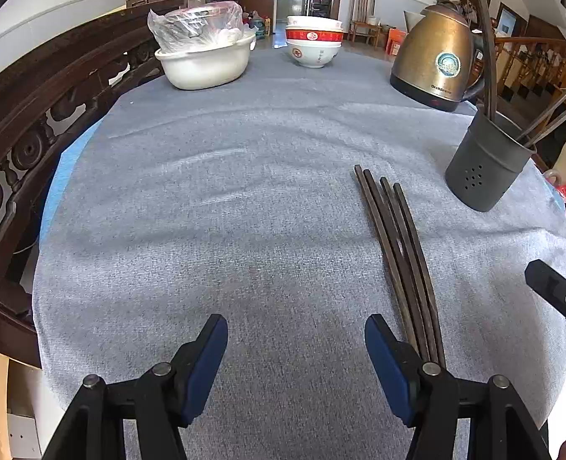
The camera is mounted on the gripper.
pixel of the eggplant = Not visible.
